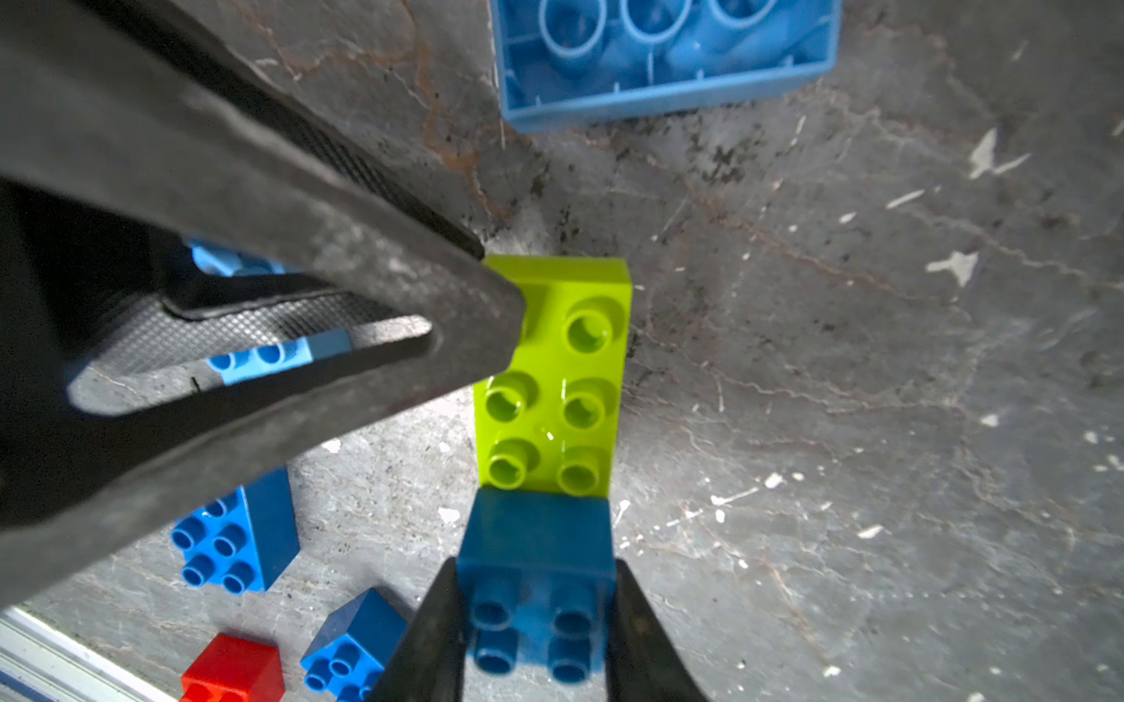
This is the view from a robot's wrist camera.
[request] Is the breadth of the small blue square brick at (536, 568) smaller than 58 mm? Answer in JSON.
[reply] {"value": true}
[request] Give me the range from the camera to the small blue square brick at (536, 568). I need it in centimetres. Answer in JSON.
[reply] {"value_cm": 7.8}
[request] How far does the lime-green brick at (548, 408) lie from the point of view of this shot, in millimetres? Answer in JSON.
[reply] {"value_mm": 87}
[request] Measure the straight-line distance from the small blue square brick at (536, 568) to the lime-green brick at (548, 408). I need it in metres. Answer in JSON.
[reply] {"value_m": 0.030}
